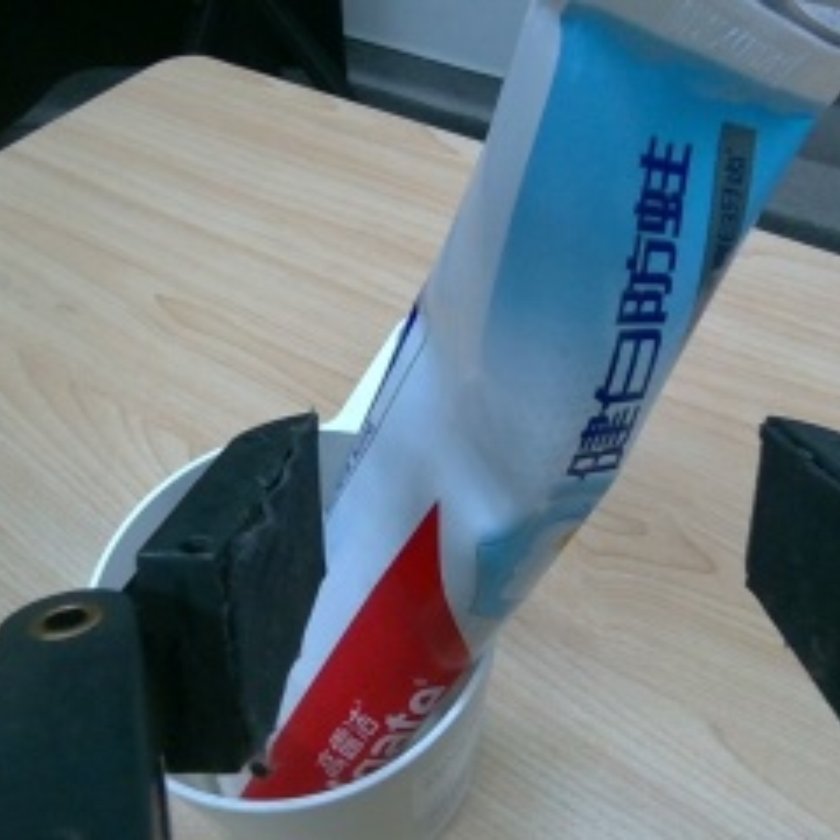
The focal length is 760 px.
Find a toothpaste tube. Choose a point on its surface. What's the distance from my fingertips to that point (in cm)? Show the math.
Where the fingertips would meet: at (531, 463), depth ≈ 11.2 cm
Toothpaste tube: at (666, 96), depth ≈ 6.6 cm
Ahead = object depth - fingertip depth = 6.6 - 11.2 = -4.6 cm
Right of the fingertips ≈ 0.8 cm
Down from the fingertips ≈ -3.5 cm
Distance = sqrt(ahead^2 + right^2 + down^2) = sqrt((-4.6)^2 + 0.8^2 + (-3.5)^2) = 5.8 cm
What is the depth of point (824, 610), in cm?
8.3
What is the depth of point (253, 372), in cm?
30.3
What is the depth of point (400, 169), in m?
0.395
